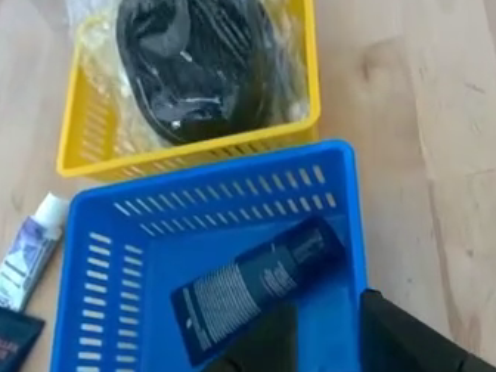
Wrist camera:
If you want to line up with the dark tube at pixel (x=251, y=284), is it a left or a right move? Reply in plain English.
To grasp the dark tube at pixel (x=251, y=284), the jaws have to slide left.
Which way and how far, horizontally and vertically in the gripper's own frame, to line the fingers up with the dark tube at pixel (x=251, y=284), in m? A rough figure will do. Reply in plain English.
To line the gripper up with the dark tube at pixel (x=251, y=284) in its own frame, it should move 0.02 m to the left and 0.06 m down.
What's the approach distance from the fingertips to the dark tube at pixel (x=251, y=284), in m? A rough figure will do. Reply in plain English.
The axial distance from the jaws to the dark tube at pixel (x=251, y=284) is 0.12 m.
